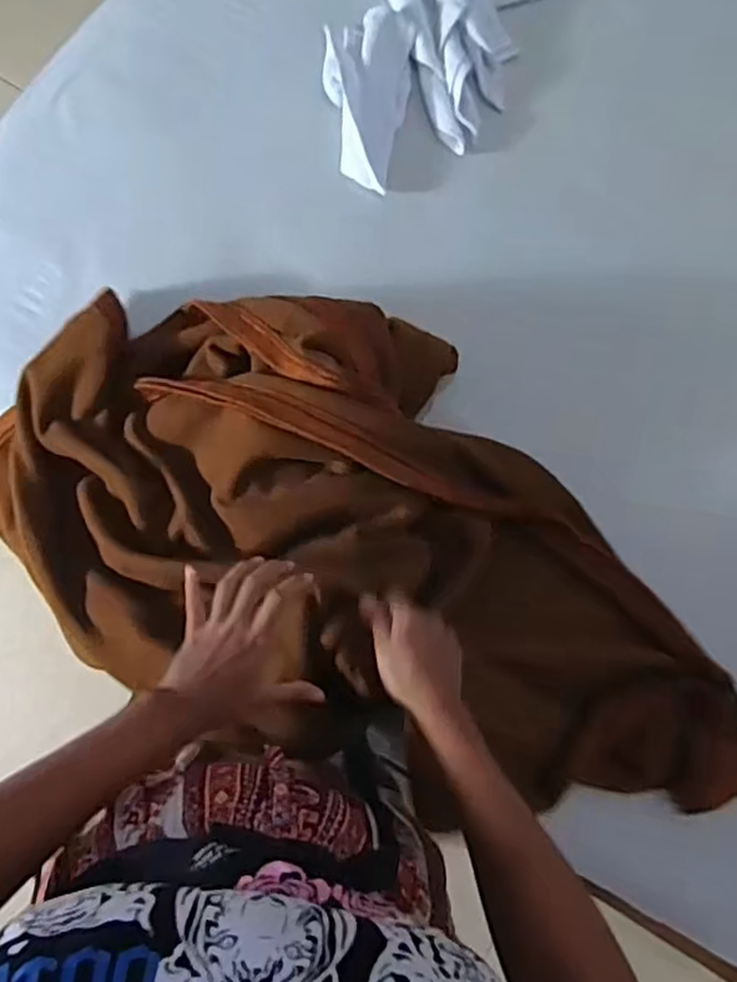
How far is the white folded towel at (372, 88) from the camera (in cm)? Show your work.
Edges: (377, 4), (376, 193)
Actual span: about 24.0 cm
Span in pixels = sqrt((377 - 376)^2 + (193 - 4)^2) = 189 px
Focal length: about 720 px
Distance = focal length * actual span / span in pixels = 720 * 24.0 / 189 = 91.4 cm
